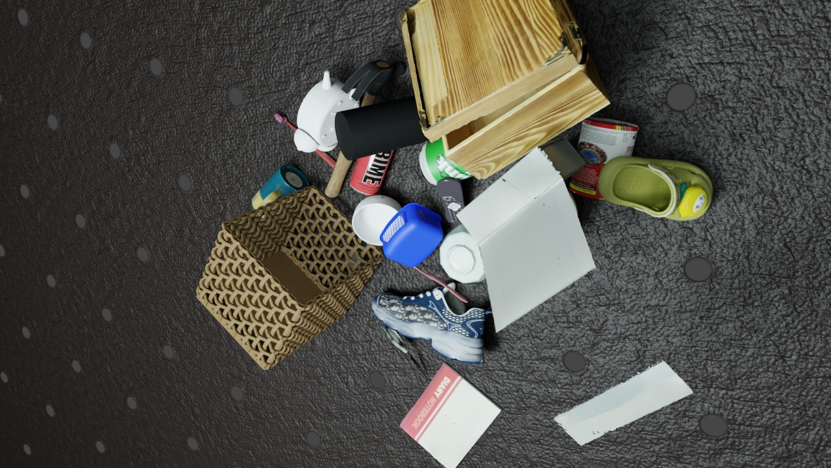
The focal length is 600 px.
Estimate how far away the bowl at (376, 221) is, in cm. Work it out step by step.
Opposite edges: (385, 195), (363, 240)
Physical span parallel to the image plane ≈ 10.0 cm
Span in pixels = √((385 − 363)² + (240 − 195)²) = 50 px
Distance = focal length × physical span / span in pixels = 600 × 10.0 / 50 = 120.0 cm
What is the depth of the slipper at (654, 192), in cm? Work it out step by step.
Opposite edges: (598, 176), (712, 196)
Physical span parallel to the image plane ≈ 17.5 cm
Span in pixels = √((712 − 598)² + (196 − 176)²) = 116 px
Distance = focal length × physical span / span in pixels = 600 × 17.5 / 116 = 90.5 cm
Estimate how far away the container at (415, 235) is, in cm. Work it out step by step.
Opposite edges: (432, 211), (391, 260)
Physical span parallel to the image plane ≈ 12.2 cm
Span in pixels = √((432 − 391)² + (260 − 211)²) = 64 px
Distance = focal length × physical span / span in pixels = 600 × 12.2 / 64 = 114.4 cm
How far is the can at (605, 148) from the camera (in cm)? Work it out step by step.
Opposite edges: (612, 119), (593, 198)
Physical span parallel to the image plane ≈ 13.0 cm
Span in pixels = √((612 − 593)² + (198 − 119)²) = 81 px
Distance = focal length × physical span / span in pixels = 600 × 13.0 / 81 = 96.3 cm
